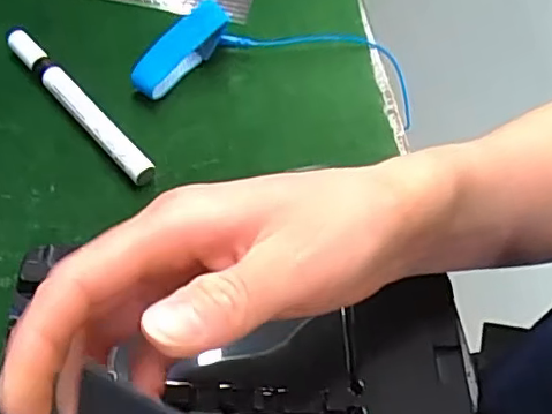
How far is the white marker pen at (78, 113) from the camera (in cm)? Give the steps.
Edges: (10, 31), (150, 182)
True span across the view ≈ 12.7 cm
Span in the image = √((150 − 10)² + (182 − 31)²) = 206 px
Focal length ≈ 660 px
Distance from the camera = focal length × true span ÷ span in the image = 660 × 12.7 ÷ 206 = 40.7 cm
